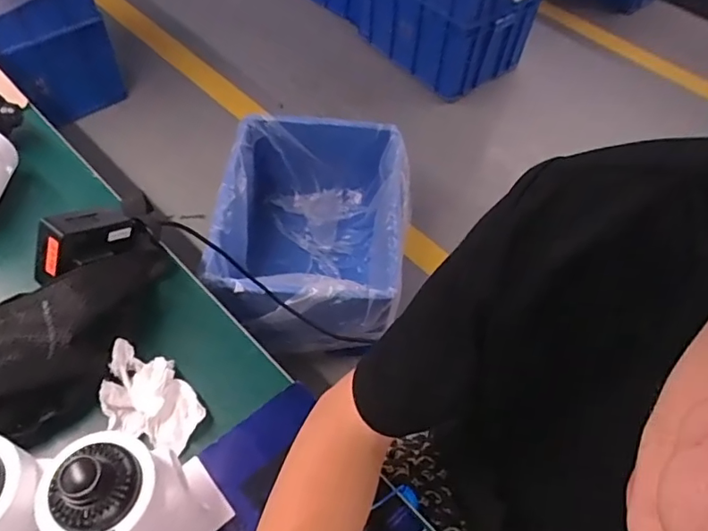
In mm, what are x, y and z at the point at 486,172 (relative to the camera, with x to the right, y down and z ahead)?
(445, -310, 1785)

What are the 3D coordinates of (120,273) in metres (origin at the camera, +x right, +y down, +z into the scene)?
(-0.224, 0.008, 0.510)

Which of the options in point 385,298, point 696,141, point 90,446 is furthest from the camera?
point 385,298

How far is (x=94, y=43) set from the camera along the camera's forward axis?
151.9cm

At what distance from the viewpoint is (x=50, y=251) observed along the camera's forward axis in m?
0.479

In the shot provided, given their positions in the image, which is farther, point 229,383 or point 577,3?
point 577,3

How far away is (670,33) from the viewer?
1280mm

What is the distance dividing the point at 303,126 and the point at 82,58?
703 mm

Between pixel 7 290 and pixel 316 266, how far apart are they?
3.310ft

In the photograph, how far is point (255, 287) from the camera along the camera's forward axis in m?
1.123

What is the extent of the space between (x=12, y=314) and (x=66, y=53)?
1.357 m

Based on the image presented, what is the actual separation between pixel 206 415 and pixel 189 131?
152.2cm

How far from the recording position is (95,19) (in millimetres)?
1518

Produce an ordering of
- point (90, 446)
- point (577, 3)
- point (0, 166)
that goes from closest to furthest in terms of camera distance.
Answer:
1. point (90, 446)
2. point (0, 166)
3. point (577, 3)

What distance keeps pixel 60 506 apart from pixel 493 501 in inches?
13.23

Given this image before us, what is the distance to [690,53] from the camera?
1299mm

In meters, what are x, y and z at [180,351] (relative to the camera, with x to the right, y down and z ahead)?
(-0.169, 0.084, 0.519)

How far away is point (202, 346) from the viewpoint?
20.74 inches

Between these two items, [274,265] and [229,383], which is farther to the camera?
[274,265]

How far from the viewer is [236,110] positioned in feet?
6.397

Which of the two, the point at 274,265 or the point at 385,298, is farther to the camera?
the point at 274,265

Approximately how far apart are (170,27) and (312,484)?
221.4 cm

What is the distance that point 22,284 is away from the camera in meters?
0.538
